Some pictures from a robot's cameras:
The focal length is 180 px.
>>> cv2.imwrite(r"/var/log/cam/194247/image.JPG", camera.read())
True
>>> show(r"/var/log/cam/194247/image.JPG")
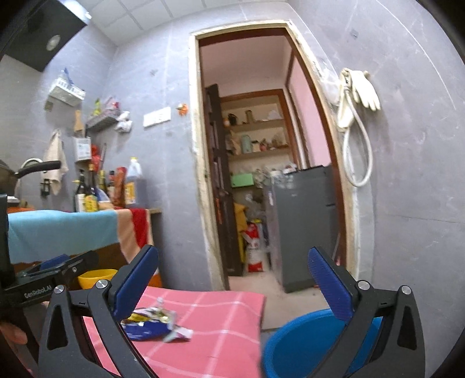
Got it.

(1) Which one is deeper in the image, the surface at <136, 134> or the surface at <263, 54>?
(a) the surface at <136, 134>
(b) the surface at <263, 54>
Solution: (b)
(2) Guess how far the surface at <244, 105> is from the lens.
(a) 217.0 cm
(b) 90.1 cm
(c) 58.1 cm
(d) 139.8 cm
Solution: (a)
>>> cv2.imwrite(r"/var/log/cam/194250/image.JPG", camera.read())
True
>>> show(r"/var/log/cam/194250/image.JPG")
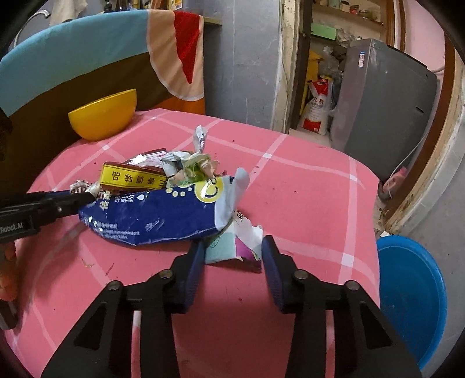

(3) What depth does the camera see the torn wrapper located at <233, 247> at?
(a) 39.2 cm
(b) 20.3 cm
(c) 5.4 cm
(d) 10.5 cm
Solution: (d)
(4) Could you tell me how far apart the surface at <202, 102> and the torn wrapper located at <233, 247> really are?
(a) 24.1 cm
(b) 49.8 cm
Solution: (b)
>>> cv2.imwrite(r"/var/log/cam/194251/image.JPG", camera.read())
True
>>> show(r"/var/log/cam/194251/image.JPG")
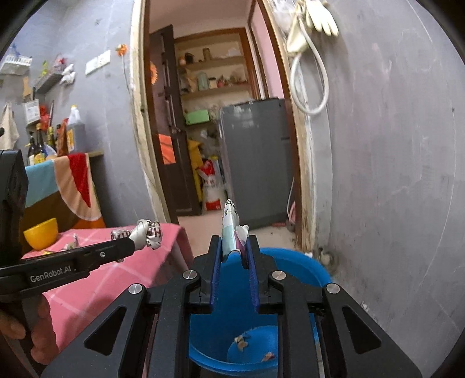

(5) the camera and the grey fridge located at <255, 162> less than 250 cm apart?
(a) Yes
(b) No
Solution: (a)
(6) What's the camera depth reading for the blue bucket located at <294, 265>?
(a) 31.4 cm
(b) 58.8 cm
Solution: (a)
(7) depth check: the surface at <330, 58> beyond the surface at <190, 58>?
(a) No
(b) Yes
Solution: (a)
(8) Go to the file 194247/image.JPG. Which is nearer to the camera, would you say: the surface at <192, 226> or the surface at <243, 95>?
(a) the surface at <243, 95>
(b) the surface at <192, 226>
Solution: (b)
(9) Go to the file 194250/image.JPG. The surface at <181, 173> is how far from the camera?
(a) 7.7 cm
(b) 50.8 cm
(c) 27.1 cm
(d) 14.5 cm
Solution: (d)
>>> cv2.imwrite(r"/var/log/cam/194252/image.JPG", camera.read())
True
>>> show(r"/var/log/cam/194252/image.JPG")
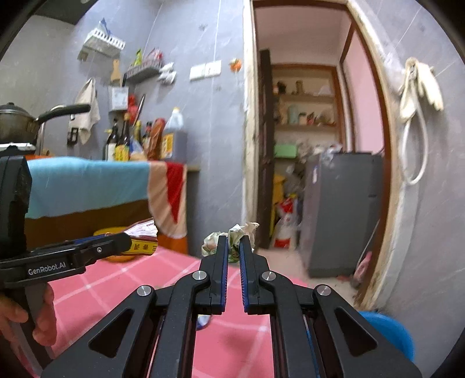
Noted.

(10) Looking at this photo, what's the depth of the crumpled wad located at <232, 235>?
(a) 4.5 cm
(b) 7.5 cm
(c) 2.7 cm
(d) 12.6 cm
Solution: (d)
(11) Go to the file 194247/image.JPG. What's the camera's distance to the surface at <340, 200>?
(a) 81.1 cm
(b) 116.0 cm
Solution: (a)
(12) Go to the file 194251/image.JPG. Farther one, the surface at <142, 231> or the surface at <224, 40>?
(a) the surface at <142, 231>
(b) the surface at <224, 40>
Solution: (b)
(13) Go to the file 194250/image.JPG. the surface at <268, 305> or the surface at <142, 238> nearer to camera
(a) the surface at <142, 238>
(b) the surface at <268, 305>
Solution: (b)
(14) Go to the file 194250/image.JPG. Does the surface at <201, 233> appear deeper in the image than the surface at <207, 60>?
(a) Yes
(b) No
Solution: (b)
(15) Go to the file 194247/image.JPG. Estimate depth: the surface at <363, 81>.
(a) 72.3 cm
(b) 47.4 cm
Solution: (b)
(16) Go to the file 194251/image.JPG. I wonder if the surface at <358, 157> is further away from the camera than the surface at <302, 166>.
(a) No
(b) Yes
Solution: (a)
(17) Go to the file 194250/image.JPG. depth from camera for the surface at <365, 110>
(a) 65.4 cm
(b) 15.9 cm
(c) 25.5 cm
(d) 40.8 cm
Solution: (a)
